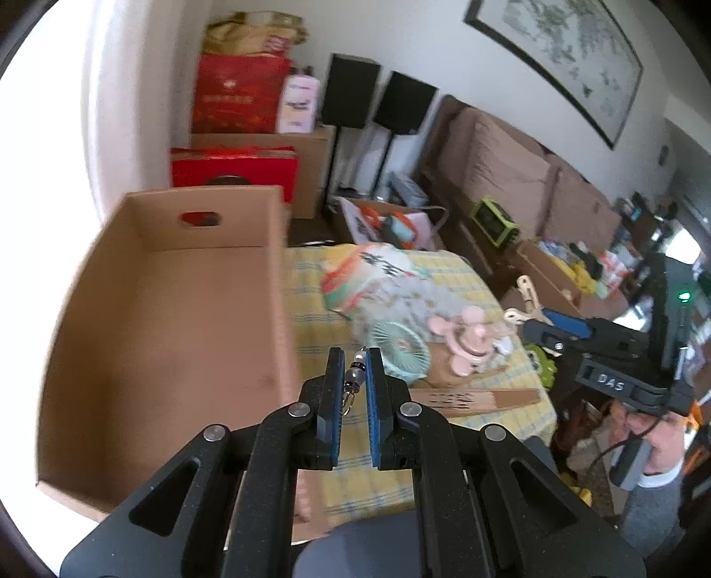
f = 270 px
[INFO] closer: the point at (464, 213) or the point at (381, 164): the point at (464, 213)
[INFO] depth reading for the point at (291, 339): 20.0 centimeters
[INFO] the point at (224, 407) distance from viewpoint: 24.1 centimeters
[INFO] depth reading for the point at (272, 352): 30.3 centimeters
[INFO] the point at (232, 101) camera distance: 48.8 centimeters
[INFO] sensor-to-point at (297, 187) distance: 72.0 centimeters
